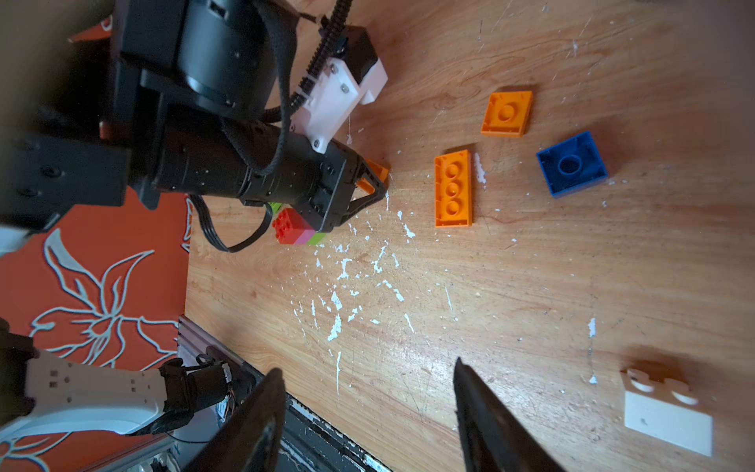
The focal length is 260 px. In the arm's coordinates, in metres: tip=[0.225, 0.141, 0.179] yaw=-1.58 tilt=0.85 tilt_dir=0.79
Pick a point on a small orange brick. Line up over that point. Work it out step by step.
Small orange brick: at (507, 113)
Going straight down, the gripper lands at: (497, 309)
Gap right in the picture ≈ 0.016 m
Gap up in the picture ≈ 0.153 m
Picture right, in the arm's axes = (cos(yaw), sin(yaw)) = (cos(-1.58), sin(-1.58)) = (-0.009, -1.000)
Picture up, in the arm's axes = (-sin(yaw), cos(yaw)) = (1.000, -0.009)
Move = gap right × picture right + gap up × picture up = 0.016 × (-0.009, -1.000) + 0.153 × (1.000, -0.009) = (0.153, -0.017) m
New position = tip + move = (0.225, 0.141) + (0.153, -0.017) = (0.378, 0.124) m
Distance to move = √(0.153² + (-0.017)²) = 0.154 m
Already lined up (within 0.02 m)? 0.154 ≥ 0.02, so no
